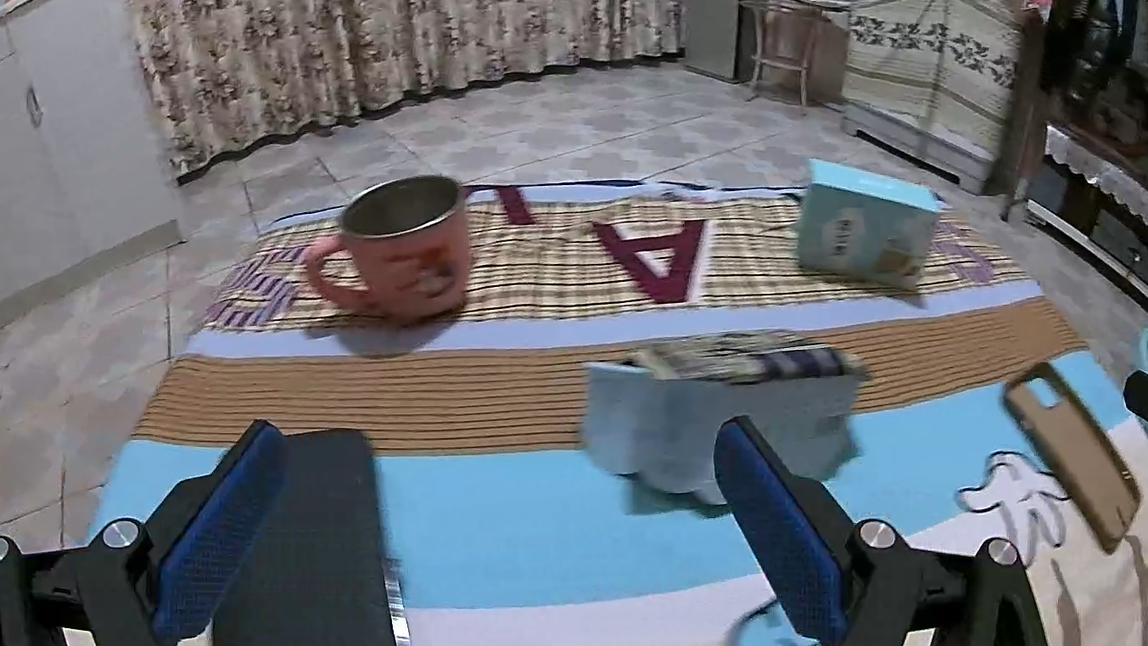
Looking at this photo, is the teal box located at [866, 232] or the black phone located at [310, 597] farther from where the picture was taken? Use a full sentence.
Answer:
Between the black phone located at [310, 597] and the teal box located at [866, 232], the one that lies farther from the camera is the teal box.
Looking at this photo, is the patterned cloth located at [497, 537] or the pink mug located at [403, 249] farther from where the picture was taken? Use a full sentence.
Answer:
Between the pink mug located at [403, 249] and the patterned cloth located at [497, 537], the one that lies farther from the camera is the pink mug.
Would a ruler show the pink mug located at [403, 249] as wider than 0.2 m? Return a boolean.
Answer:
False
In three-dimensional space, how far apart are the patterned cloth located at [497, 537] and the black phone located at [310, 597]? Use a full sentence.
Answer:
In the real scene, the patterned cloth located at [497, 537] and the black phone located at [310, 597] are separated by 8.2 cm, point to point.
